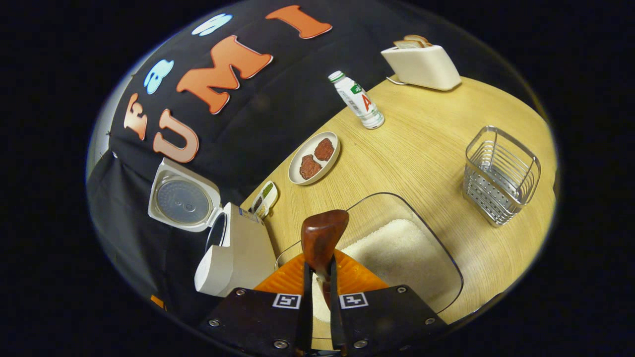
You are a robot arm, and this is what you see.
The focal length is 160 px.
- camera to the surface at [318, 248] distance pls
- 9.2 cm
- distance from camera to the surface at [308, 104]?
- 59.3 cm
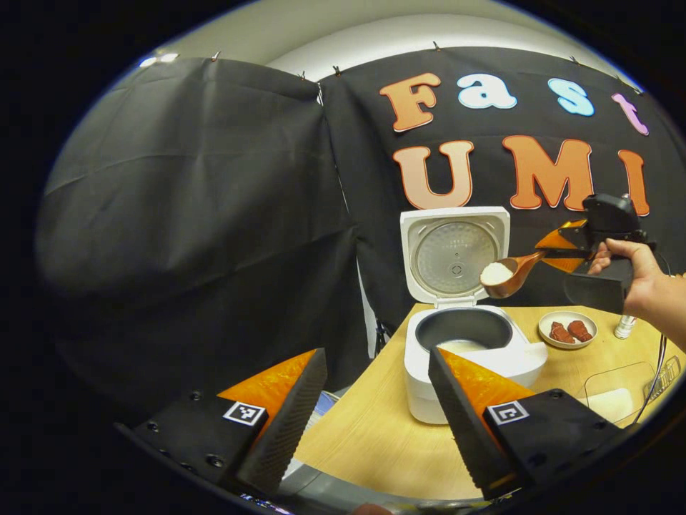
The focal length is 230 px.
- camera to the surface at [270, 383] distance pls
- 9.8 cm
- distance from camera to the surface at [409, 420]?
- 32.8 cm
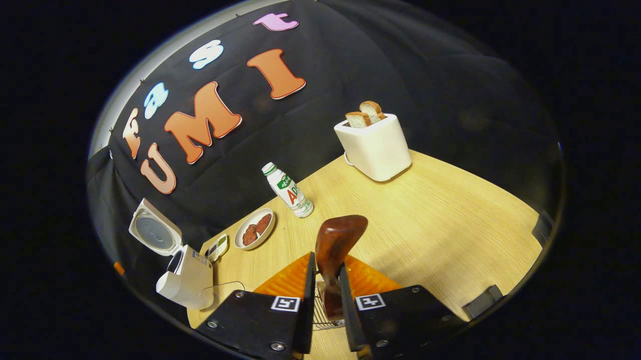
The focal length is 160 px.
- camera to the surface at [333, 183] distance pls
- 52.3 cm
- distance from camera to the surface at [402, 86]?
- 58.6 cm
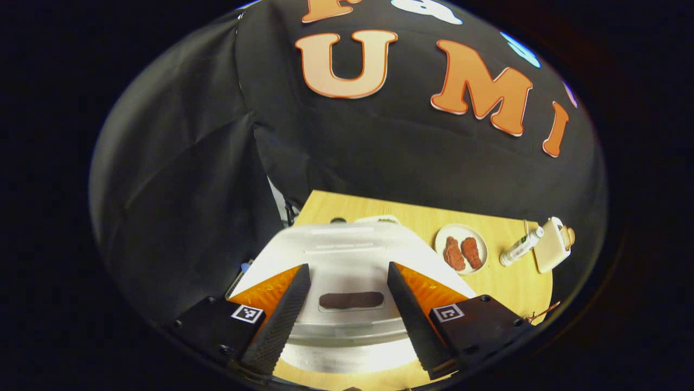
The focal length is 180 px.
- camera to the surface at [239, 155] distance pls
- 60.2 cm
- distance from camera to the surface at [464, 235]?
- 48.2 cm
